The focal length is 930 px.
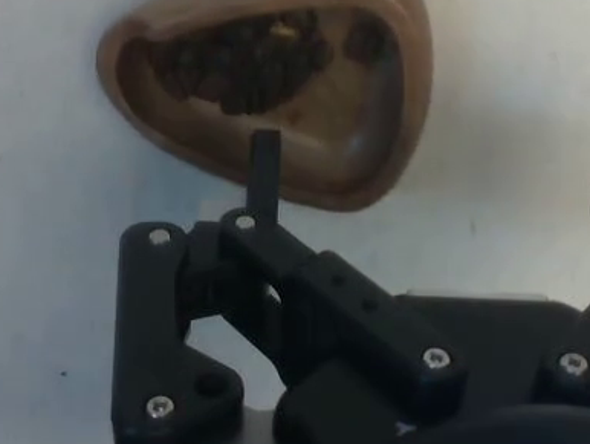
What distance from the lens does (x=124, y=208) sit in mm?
330

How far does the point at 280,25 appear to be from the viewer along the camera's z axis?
0.281m

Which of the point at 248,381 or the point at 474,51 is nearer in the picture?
the point at 474,51

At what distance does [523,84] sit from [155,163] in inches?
4.86

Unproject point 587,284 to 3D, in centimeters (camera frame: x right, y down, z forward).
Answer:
(10.4, 2.2, 32.7)

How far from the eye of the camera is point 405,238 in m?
0.325

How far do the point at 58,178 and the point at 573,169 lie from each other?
6.84 inches

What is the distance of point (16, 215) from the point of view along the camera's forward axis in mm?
337

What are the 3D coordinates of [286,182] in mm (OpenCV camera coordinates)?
(-3, -13, 303)

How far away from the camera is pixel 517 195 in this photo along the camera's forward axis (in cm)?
31.0

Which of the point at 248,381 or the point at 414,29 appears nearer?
the point at 414,29

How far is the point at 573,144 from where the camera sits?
0.298 metres

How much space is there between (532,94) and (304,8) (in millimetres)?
75

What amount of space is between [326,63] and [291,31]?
0.015m

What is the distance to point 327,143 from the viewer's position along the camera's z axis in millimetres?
304

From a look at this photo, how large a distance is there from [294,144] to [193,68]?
4.1 centimetres

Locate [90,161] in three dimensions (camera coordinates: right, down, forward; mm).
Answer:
(-69, -20, 321)

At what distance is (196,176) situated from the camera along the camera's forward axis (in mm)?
320

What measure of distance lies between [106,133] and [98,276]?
0.061 m

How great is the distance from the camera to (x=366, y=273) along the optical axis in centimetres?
33.5
